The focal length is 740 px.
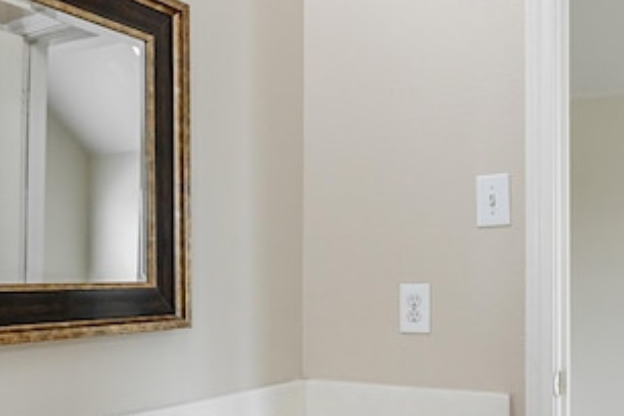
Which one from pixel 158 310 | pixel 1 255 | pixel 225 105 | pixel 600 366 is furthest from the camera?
pixel 600 366

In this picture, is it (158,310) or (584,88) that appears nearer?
(158,310)

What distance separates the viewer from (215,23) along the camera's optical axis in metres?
1.69

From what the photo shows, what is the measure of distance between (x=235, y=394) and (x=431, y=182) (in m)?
0.68

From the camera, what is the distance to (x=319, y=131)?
1.95m

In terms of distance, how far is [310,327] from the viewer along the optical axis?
1.90 m

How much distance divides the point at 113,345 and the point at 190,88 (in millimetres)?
569

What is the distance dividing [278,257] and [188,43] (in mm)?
553

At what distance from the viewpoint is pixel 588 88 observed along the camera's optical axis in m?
4.74

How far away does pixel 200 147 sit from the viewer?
5.34ft

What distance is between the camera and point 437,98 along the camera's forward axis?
1789 millimetres

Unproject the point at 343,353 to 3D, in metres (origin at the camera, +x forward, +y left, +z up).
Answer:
(1.85, -0.08, -0.37)

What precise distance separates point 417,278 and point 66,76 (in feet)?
2.95

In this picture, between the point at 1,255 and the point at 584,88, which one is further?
the point at 584,88

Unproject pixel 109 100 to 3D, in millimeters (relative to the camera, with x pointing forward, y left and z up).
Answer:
(1417, 378, 195)

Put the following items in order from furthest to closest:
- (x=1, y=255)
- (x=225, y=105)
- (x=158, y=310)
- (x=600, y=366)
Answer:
1. (x=600, y=366)
2. (x=225, y=105)
3. (x=158, y=310)
4. (x=1, y=255)

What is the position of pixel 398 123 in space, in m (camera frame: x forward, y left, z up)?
(1.83, -0.21, 0.20)

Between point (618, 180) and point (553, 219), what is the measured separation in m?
3.43

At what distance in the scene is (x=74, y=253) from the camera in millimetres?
1316

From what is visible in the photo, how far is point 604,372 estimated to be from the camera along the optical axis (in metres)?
4.64

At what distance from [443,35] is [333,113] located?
331 millimetres

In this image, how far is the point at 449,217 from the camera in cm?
174

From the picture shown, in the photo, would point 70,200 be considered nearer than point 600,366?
Yes
